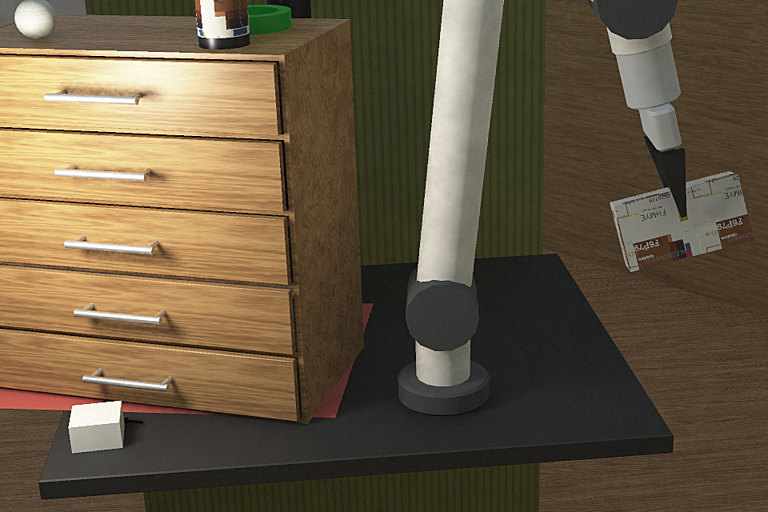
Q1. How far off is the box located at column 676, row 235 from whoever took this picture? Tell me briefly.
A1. 165 cm or so.

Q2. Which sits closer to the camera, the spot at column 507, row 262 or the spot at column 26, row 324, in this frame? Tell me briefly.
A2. The spot at column 26, row 324 is the nearer one.

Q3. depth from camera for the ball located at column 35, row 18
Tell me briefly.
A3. About 167 cm from the camera.

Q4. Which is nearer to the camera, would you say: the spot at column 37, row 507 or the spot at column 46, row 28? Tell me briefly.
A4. I'd say the spot at column 46, row 28.

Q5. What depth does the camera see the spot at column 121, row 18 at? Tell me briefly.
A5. It's about 185 cm away.

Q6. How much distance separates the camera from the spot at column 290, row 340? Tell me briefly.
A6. 166 cm or so.

